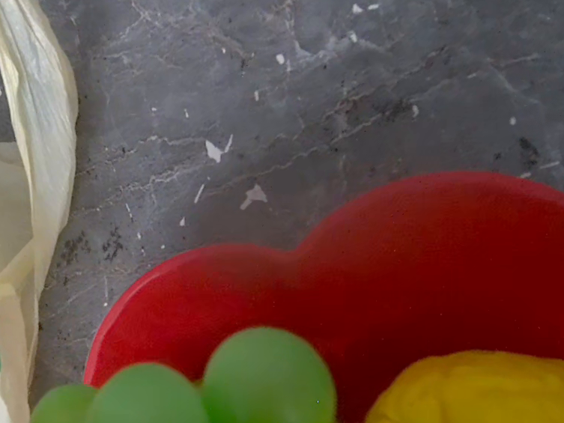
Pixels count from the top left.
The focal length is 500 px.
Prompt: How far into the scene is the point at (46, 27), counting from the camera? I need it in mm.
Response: Roughly 182mm.

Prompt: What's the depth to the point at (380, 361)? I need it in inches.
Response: Its depth is about 7.5in.

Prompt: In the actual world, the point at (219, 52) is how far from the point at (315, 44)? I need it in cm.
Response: ~3.8cm

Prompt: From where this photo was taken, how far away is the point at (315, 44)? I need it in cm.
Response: Approximately 21.4cm.

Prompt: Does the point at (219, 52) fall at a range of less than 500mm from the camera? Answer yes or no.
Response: Yes

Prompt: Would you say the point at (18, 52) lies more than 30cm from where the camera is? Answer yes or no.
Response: No

